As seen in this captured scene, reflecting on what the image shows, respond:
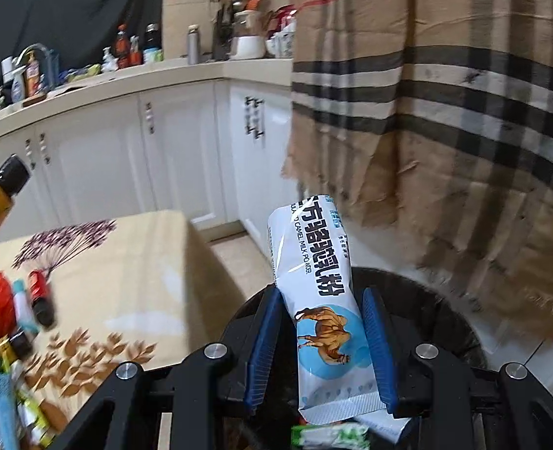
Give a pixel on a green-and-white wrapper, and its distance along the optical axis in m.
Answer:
(331, 438), 0.275 m

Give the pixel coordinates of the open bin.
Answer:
[436,300]

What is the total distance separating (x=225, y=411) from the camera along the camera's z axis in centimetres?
6.5

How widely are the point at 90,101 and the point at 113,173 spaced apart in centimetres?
29.3

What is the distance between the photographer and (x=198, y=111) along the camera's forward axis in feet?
3.489

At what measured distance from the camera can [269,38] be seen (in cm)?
100.7

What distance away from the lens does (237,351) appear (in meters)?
0.081

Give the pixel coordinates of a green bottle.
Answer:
(0, 352)

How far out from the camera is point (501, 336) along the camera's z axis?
11.64 inches

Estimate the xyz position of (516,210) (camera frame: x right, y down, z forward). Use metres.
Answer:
(0.219, -0.012, 0.213)

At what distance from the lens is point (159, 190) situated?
3.781 ft

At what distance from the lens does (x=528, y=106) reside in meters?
0.169

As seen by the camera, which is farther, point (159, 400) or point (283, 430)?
point (283, 430)

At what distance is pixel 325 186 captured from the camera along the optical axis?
0.496 m

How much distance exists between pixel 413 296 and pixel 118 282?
1.102 feet

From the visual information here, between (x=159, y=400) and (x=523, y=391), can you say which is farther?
(x=159, y=400)

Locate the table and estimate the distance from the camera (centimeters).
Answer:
(142, 276), 27.0 centimeters

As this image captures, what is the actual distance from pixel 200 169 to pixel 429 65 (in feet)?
3.437

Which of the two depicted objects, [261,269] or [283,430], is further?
[261,269]

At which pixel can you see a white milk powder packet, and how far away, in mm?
[322,306], 109 mm

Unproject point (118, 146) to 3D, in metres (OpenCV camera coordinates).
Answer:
(-0.601, -0.282, 0.990)

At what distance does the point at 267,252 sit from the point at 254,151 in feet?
1.270

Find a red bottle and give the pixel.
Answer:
[40, 296]
